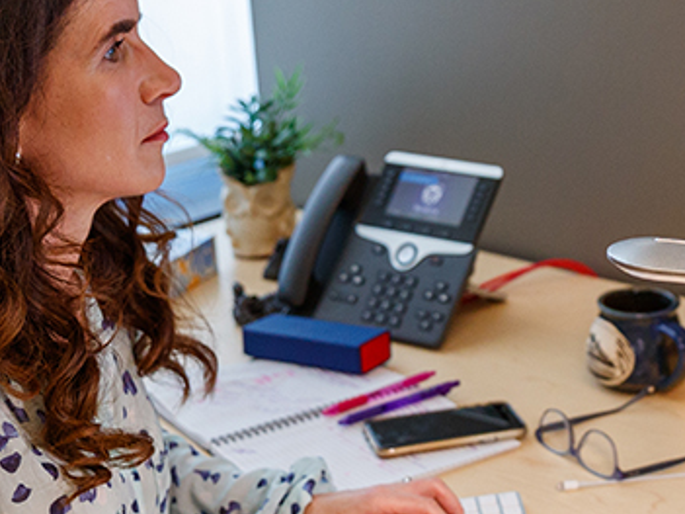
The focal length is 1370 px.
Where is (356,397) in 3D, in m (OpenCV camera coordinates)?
(0.02, 0.14, 1.42)

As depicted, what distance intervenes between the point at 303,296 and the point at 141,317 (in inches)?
15.1

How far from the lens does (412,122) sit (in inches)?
75.7

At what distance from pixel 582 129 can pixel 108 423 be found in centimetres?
79

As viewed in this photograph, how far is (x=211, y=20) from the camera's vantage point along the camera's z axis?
2042 millimetres

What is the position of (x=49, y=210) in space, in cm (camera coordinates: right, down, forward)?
(-21, -4, 106)

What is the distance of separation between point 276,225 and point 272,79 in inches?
13.1

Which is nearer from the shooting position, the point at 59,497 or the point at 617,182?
the point at 59,497

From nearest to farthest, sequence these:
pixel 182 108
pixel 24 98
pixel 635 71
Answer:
pixel 24 98, pixel 635 71, pixel 182 108

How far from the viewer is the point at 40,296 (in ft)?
3.47

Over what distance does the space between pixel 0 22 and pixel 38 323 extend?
22cm

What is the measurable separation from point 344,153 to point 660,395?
814 mm

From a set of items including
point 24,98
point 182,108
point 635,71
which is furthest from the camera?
point 182,108

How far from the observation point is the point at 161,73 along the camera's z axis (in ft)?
3.64

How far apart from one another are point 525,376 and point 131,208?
0.44m

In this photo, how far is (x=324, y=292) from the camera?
65.0 inches

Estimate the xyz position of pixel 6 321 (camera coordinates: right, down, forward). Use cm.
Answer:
(-23, 4, 101)

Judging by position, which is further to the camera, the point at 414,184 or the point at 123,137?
the point at 414,184

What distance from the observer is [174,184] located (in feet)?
6.88

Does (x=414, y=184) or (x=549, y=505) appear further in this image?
(x=414, y=184)

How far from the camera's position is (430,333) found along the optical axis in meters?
1.54

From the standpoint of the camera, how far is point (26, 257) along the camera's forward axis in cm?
104

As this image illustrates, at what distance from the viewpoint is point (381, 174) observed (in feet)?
5.56
